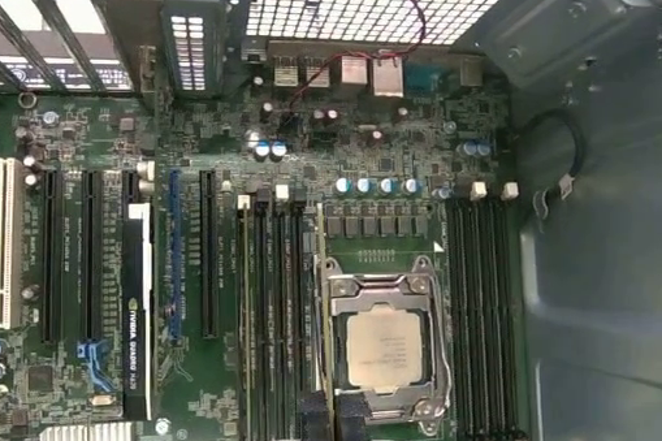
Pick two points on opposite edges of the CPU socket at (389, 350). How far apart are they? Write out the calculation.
Real span ≈ 8.2 cm
Edge pixels: (384, 275), (395, 421)
Span in pixels = √((395 - 384)² + (421 - 275)²) = 146 px
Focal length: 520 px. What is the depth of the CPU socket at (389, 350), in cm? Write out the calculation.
Depth = focal length · real span / span in pixels = 520 · 8.2 / 146 = 29.2 cm
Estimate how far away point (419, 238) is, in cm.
30.4
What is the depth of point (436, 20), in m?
0.247
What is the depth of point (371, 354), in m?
0.286
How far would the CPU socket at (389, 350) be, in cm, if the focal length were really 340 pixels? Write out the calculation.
Depth = focal length · real span / span in pixels = 340 · 8.2 / 146 = 19.1 cm
